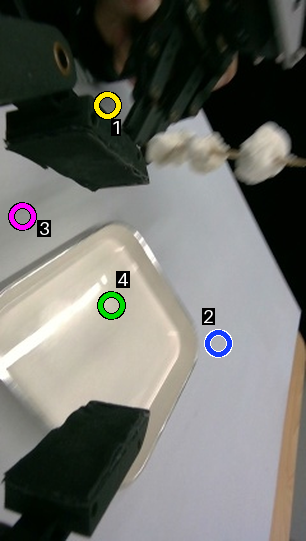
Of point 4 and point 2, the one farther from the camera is point 2.
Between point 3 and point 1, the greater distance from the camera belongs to point 1.
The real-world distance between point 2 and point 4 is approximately 16.2 cm.
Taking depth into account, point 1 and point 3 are 17.6 cm apart.
